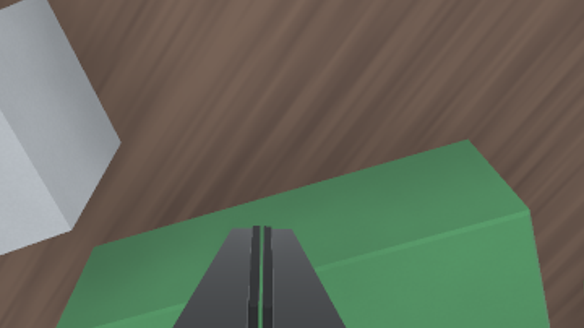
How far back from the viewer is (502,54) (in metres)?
0.175

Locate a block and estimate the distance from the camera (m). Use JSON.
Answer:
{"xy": [378, 254], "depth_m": 0.149}

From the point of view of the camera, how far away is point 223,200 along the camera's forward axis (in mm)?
192

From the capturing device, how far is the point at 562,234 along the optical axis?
20.6cm

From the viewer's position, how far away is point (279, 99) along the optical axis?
17.8cm

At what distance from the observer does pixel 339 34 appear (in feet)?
0.556

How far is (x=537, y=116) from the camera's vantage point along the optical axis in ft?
0.607
